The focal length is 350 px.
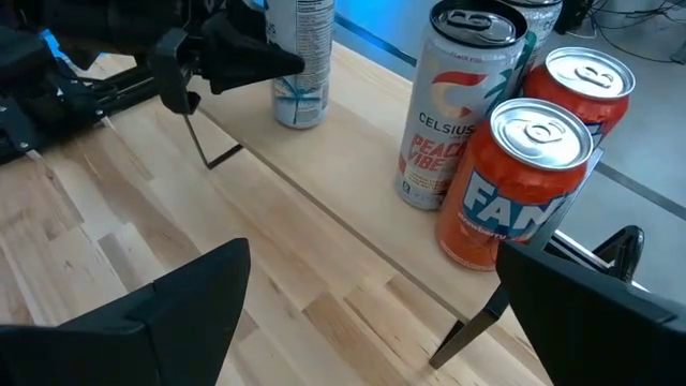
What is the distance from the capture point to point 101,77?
62.9 centimetres

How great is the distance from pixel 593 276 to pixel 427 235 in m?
0.208

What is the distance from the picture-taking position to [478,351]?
37.3 centimetres

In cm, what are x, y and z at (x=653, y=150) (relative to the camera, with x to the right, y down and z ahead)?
(151.3, -21.0, 171.9)

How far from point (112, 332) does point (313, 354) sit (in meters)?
0.347

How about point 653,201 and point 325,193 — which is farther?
point 653,201

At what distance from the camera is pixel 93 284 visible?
1.328 ft

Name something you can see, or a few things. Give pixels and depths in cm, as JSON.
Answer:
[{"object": "shelf", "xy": [354, 232], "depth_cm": 29.3}, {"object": "cans", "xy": [512, 183], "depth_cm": 18.4}]

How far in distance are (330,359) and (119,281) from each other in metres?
0.266

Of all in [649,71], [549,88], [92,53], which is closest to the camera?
[549,88]

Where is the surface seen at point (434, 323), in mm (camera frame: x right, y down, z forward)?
(95, 147, 390)

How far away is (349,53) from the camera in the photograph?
1.453 ft

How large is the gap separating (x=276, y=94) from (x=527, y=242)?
0.809ft

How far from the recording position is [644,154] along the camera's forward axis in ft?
5.570

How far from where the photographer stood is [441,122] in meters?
0.228

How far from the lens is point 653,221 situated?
4.811 ft

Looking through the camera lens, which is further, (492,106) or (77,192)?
(77,192)

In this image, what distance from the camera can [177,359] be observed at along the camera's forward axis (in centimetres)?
6.8
